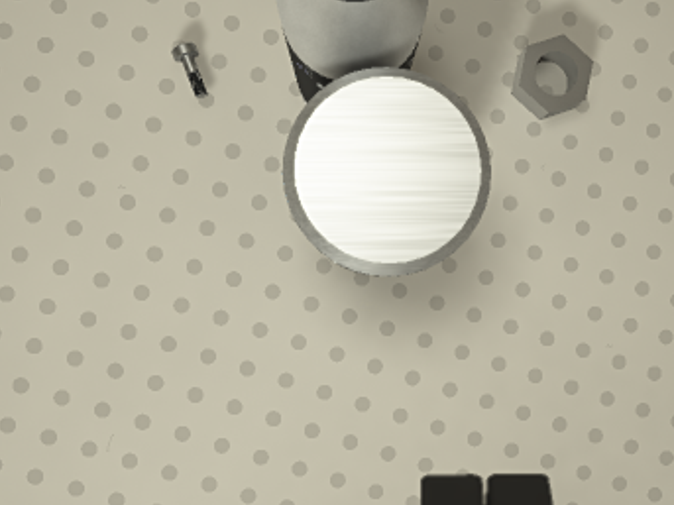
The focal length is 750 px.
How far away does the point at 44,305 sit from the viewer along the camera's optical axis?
1.171 feet

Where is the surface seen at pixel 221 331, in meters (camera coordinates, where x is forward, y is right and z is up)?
(0.355, -0.053, -0.037)

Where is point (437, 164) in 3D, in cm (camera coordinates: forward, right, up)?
(23.3, 3.2, 2.8)

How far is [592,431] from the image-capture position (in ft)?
1.152

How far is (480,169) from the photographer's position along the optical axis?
23.3 cm

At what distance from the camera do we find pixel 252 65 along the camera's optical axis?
35.8cm

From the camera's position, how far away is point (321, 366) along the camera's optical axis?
354mm

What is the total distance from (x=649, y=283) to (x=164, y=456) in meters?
0.244

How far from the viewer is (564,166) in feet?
1.163

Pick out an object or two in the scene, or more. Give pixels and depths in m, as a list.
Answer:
- nut [566,63]: 0.347 m
- can [386,171]: 0.234 m
- bolt [191,69]: 0.350 m

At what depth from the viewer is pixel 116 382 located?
1.166 ft

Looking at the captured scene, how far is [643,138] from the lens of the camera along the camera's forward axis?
35.4 centimetres
